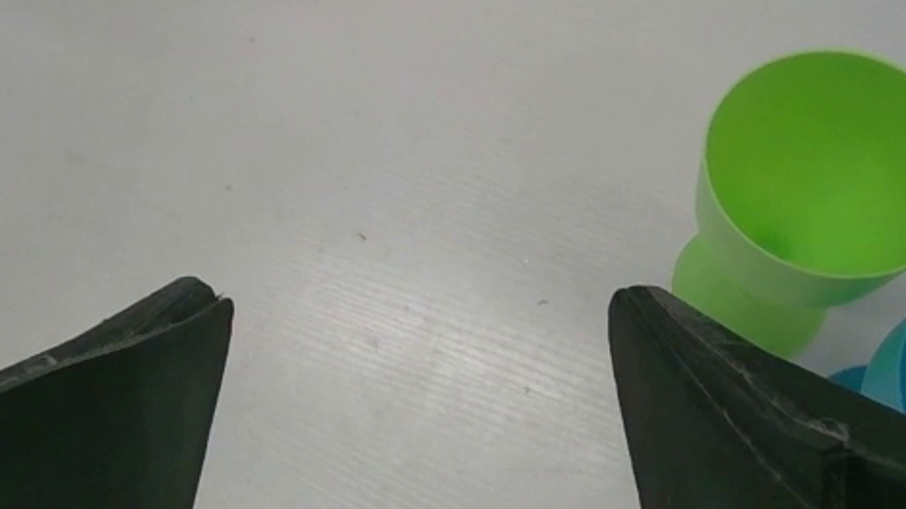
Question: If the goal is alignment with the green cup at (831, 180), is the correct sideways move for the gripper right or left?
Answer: right

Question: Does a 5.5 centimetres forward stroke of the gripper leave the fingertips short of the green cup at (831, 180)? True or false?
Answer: True

